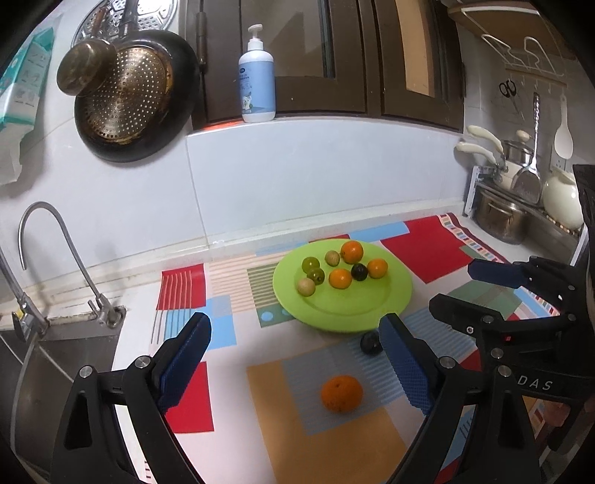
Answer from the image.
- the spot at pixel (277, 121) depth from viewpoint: 33.4 cm
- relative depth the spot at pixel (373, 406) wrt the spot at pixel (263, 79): -9.9 cm
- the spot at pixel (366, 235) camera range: 46.7 cm
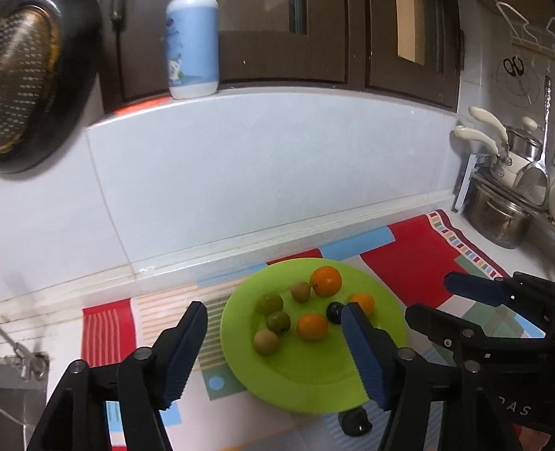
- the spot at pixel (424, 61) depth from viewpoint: 37.5 cm
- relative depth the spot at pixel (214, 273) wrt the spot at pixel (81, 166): 12.9 cm
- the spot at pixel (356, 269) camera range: 33.5 cm
